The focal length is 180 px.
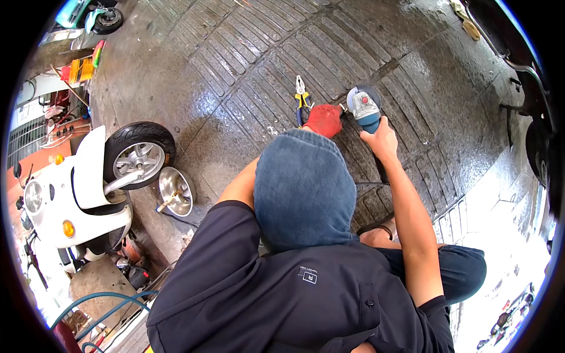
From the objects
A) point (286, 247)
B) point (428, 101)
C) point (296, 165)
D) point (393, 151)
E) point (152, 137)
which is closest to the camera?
point (296, 165)

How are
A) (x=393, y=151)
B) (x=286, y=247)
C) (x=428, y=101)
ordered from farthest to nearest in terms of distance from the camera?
(x=428, y=101) → (x=393, y=151) → (x=286, y=247)

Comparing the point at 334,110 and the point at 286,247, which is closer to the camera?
the point at 286,247

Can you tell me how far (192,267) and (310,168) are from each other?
17.2cm

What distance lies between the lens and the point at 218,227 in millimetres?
225

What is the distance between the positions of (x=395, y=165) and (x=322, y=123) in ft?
0.662

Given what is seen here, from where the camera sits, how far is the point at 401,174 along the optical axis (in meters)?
0.351

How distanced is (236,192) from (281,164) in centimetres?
12.9

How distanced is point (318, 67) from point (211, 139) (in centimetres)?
49.7

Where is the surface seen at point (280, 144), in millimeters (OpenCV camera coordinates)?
(-5, -37, 213)

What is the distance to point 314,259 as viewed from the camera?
9.38 inches

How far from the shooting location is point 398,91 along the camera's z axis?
1.507ft

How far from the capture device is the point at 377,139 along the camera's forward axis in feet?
1.334

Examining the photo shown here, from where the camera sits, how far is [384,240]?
0.507 metres

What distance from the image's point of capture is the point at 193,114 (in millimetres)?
681

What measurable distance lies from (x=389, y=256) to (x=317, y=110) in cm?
42.0

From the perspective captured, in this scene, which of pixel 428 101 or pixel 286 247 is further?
pixel 428 101

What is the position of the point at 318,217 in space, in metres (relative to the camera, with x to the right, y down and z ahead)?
(0.039, 0.048, 0.206)

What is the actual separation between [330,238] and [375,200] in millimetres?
409

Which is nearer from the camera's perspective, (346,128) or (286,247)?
(286,247)

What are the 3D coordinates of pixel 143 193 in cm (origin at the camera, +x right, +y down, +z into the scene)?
(-93.7, 11.7, 92.9)

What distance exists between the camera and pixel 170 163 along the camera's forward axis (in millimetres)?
750

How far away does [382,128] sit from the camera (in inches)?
15.97
